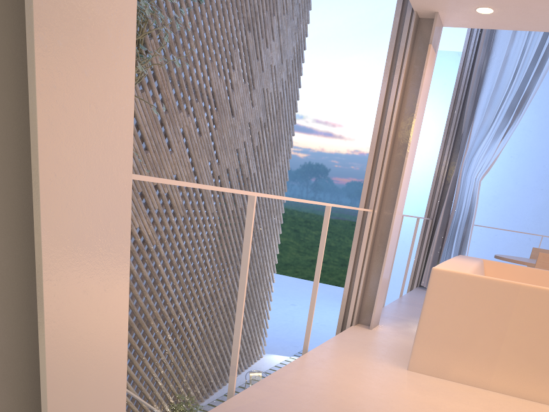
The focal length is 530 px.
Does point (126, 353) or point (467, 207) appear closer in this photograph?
point (126, 353)

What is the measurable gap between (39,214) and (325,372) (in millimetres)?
1176

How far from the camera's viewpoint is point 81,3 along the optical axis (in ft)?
2.11

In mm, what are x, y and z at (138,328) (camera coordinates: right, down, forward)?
(-942, 795, 3626)

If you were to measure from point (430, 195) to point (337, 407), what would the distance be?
2971 mm

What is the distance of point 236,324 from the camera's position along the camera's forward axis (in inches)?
51.0

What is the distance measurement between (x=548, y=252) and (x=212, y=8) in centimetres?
276

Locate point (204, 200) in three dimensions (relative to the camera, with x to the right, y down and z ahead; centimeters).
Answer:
(-53, -2, 435)

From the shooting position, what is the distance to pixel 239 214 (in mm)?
5072

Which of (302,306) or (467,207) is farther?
(302,306)

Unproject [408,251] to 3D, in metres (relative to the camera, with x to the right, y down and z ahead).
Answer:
(2.50, 0.81, 10.22)

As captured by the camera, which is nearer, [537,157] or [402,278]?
[537,157]

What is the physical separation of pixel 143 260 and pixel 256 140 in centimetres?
200

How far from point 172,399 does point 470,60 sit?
10.4 ft

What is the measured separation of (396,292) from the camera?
1026 centimetres

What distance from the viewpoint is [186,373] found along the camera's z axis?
4284 mm

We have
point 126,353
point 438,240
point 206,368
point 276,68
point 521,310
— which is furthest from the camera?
point 276,68

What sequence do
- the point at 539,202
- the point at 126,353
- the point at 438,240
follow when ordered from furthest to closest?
1. the point at 539,202
2. the point at 438,240
3. the point at 126,353

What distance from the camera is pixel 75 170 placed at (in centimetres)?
63

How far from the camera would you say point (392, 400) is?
1.40 metres

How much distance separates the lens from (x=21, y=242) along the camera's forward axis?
2.18 feet

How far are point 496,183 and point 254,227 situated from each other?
19.1 ft

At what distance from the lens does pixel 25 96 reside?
676 mm
